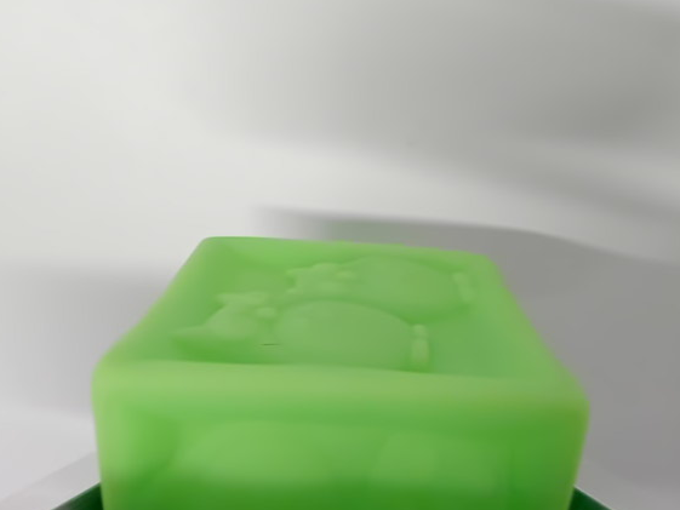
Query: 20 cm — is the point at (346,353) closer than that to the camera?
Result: Yes
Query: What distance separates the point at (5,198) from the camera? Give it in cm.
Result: Somewhere near 13.8 cm.
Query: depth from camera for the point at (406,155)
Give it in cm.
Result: 13.3 cm.
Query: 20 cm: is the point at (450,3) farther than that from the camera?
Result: No
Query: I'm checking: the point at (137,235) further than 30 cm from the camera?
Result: No
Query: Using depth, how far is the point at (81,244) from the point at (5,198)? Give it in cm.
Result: About 1.9 cm.
